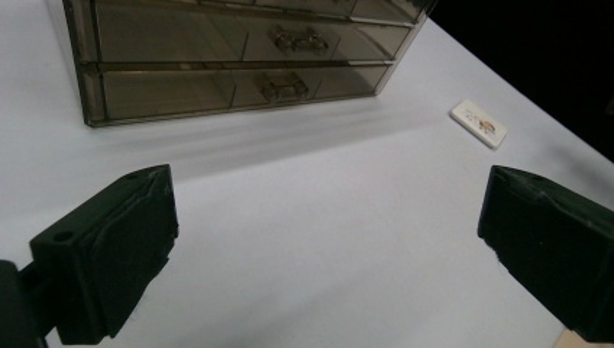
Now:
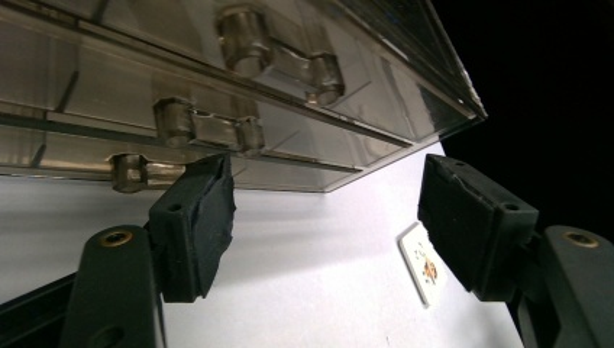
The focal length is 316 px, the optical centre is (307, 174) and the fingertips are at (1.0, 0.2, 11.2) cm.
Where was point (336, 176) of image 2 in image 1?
[376, 75]
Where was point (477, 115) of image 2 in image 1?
out of view
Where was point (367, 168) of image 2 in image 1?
[394, 61]
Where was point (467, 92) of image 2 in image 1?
out of view
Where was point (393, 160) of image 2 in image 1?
[407, 46]
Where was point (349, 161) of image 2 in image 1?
[377, 57]
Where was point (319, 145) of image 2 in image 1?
[342, 49]
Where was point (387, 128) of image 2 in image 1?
[387, 17]
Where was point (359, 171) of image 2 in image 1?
[391, 65]
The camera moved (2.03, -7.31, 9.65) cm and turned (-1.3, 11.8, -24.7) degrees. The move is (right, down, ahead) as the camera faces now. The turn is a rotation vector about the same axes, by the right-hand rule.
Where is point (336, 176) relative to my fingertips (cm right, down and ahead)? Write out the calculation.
Same point in image 1: (376, 75)
Lens distortion: small
Corrected for the turn = (376, 75) rotated by (1.3, -11.8, 24.7) degrees = (347, 94)
Parallax in y = 94 − 176 = -82 px
Pixels from centre = 94 − 174 = -80 px
Depth = (focal length × move down − pixels from centre × move ahead) / parallax = (316 × (-7.31) − (-80) × 9.65) / (-82) = (-2309.96 − (-772)) / (-82) = -1537.96 / (-82) = 18.8 cm
Right of the camera = (x − centre x) × depth / focal length = (336 − 307) × 18.8 / 316 = 1.7 cm
Down from the camera = (y − centre y) × depth / focal length = (176 − 174) × 18.8 / 316 = 0.1 cm
Offset = (right, down, depth) − fingertips = (1.7, 0.1, 18.8) − (1.0, 0.2, 11.2) = (0.7, -0.1, 7.6) cm
Would the fingertips close on that exact spot? no
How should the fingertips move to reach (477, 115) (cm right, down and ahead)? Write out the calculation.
Same point in image 1: out of view, so can't triangulate
Depth ≈ 14.7 cm
Right of the camera = (x − centre x) × depth / focal length = (477 − 307) × 14.7 / 316 = 7.9 cm
Down from the camera = (y − centre y) × depth / focal length = (115 − 174) × 14.7 / 316 = -2.7 cm
Offset = (right, down, depth) − fingertips = (7.9, -2.7, 14.7) − (1.0, 0.2, 11.2) = (6.9, -2.9, 3.5) cm
Would the fingertips close on that exact spot? no
